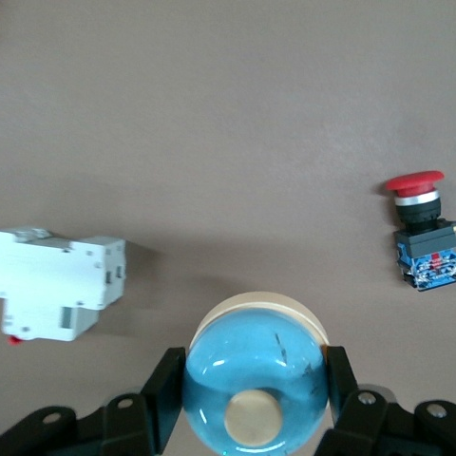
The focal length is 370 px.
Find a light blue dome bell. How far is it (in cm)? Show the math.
Position in the image: (255, 389)
Opposite edges: (184, 374), (326, 374)
Apparent span = 326 - 184 = 142 px
Actual span ≈ 5.2 cm
Distance = focal length · actual span / apparent span = 370 · 5.2 / 142 = 13.5 cm
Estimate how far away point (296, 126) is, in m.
0.263
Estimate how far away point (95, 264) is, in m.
0.232
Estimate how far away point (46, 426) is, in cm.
10.0
